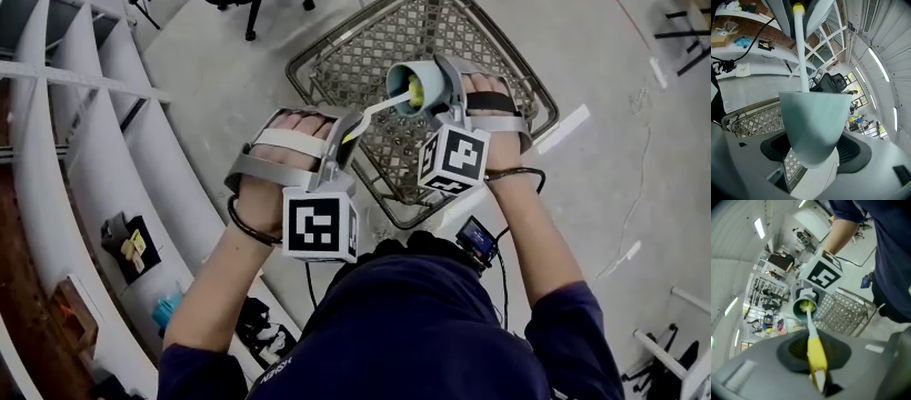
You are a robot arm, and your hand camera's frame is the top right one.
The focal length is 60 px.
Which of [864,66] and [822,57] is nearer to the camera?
[822,57]

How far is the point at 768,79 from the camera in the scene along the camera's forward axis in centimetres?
107.1

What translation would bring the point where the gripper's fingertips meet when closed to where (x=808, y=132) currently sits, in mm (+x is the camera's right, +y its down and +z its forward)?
(-2, -14, -44)

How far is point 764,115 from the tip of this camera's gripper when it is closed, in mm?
387

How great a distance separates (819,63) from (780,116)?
225.4 cm

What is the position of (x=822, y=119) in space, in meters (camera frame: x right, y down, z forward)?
(0.012, 0.021, 0.060)

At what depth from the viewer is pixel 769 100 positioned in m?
0.388

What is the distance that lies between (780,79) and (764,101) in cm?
116.0

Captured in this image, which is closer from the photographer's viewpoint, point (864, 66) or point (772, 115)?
point (772, 115)

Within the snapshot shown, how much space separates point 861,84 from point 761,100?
5.889 m

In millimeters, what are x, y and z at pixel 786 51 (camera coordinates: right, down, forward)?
(-558, -1071, 1052)

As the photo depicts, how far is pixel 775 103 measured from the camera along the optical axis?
43.0 centimetres

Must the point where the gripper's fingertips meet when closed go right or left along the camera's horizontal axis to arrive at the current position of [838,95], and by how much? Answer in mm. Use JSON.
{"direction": "right", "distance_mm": 29}

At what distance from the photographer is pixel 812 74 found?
87.91 inches

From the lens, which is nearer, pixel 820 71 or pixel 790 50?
pixel 790 50

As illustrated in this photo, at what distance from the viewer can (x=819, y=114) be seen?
59 mm

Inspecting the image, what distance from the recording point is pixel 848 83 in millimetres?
4306

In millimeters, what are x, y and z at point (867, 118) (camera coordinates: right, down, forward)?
(5069, 1721, 3956)

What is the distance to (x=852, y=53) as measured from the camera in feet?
8.067

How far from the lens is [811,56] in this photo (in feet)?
6.600

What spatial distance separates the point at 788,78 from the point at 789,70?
0.775ft

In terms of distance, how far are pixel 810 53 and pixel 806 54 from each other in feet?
2.842

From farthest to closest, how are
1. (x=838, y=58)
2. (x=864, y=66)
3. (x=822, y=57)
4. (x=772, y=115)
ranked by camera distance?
(x=838, y=58)
(x=864, y=66)
(x=822, y=57)
(x=772, y=115)

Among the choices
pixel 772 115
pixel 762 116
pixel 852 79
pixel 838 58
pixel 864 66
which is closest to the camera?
pixel 762 116

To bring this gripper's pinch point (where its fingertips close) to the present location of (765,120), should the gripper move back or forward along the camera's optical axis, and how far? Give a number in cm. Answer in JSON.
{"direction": "forward", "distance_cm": 21.8}

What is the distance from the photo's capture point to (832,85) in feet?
2.946

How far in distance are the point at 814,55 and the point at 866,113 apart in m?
6.002
